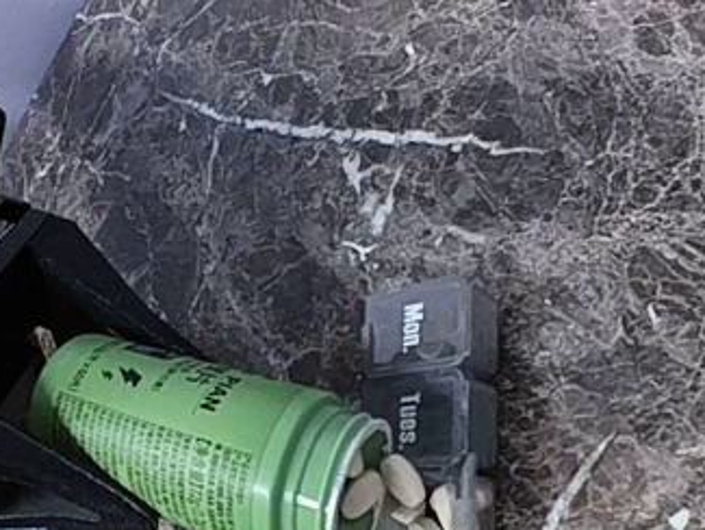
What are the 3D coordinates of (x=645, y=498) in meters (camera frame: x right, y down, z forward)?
(0.078, 0.062, 0.180)

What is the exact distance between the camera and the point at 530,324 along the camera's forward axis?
0.22m

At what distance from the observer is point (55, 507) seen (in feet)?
0.69

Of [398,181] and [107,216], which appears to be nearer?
[398,181]

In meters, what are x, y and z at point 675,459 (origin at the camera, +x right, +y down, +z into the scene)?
(0.085, 0.051, 0.178)

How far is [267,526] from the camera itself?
0.18m

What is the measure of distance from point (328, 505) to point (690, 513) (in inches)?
3.66

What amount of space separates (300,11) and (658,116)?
21.2cm

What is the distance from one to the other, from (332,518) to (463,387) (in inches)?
2.10

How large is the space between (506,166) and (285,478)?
0.426ft

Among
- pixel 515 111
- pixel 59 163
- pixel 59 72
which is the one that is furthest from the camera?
pixel 59 72

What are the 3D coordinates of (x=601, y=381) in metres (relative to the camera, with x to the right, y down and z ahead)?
(0.070, 0.033, 0.200)

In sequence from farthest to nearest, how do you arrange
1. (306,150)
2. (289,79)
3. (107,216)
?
(107,216)
(289,79)
(306,150)

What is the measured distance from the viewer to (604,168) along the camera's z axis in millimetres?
221

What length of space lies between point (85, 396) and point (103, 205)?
27.2cm

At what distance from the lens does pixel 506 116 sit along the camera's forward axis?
0.25 metres

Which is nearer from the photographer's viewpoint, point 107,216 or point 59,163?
point 107,216

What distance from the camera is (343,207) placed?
11.64 inches

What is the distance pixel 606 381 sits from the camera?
0.20m

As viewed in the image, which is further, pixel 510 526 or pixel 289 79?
pixel 289 79

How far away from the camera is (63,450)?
0.20 m

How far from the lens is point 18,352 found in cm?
23.5

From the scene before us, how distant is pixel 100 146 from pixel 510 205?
33.5cm
